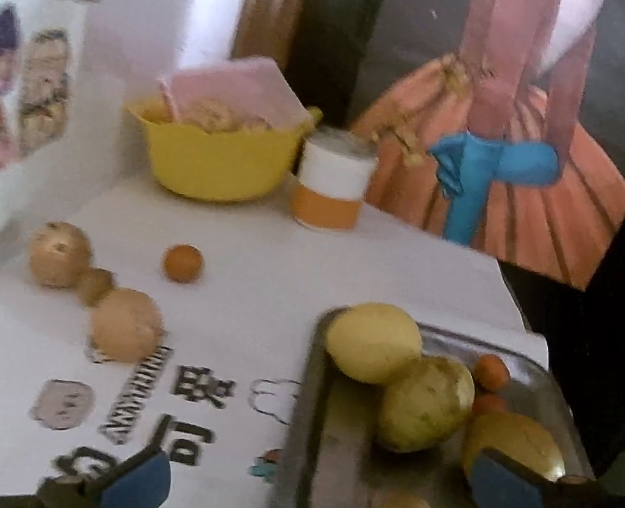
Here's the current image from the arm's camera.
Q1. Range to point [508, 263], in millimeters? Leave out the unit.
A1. 909

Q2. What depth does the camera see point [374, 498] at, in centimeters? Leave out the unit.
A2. 22.7

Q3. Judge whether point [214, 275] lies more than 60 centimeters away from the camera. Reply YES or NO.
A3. NO

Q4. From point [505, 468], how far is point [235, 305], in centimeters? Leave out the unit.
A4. 28.0

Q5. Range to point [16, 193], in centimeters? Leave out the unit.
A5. 32.1

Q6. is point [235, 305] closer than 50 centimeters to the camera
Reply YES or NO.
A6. YES

